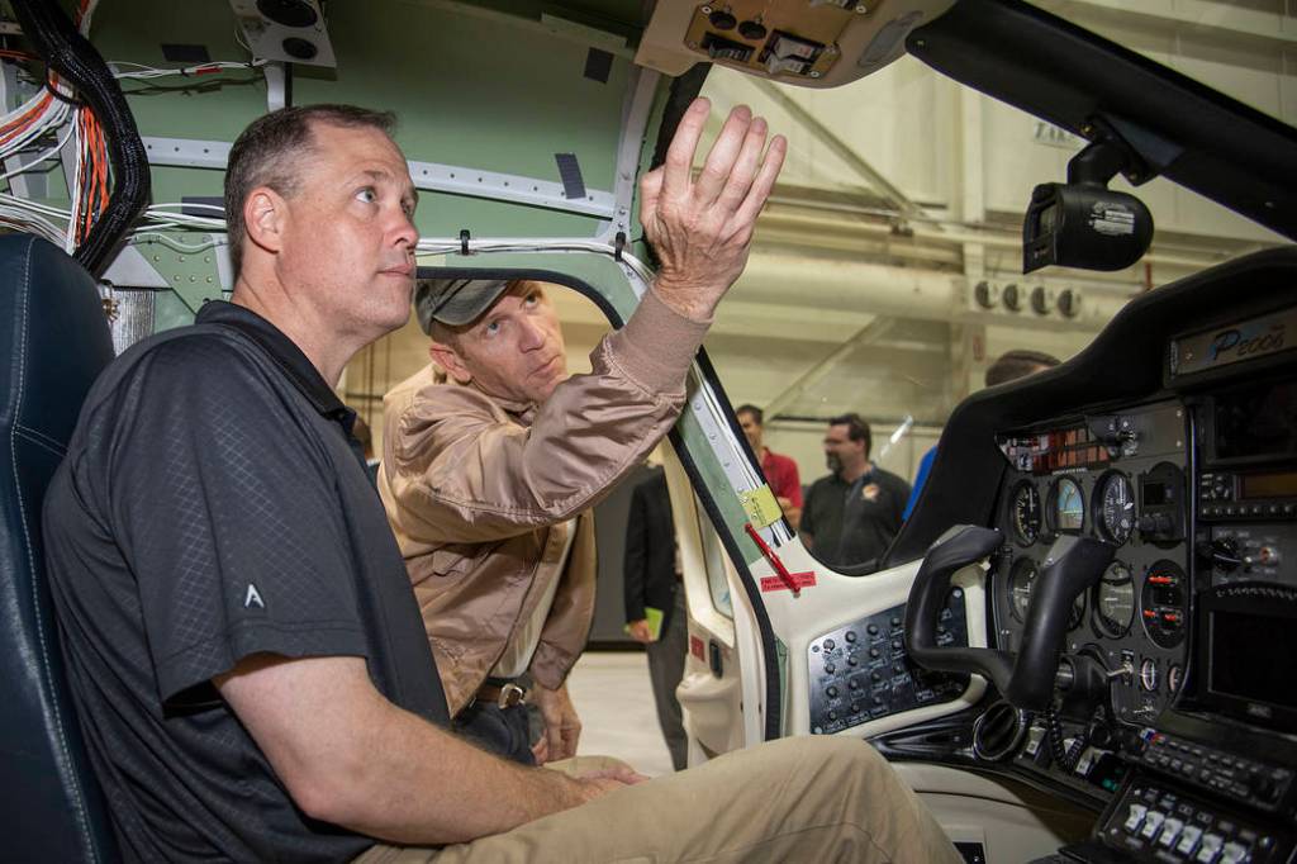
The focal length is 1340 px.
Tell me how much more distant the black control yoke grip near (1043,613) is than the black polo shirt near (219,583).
roughly 0.50m
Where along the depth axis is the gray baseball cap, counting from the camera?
roughly 2.15m
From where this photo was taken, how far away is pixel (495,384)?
roughly 2.21m
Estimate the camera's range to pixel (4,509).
roughly 1.36m
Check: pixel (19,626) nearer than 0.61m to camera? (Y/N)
N
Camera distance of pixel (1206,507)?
roughly 1.83m
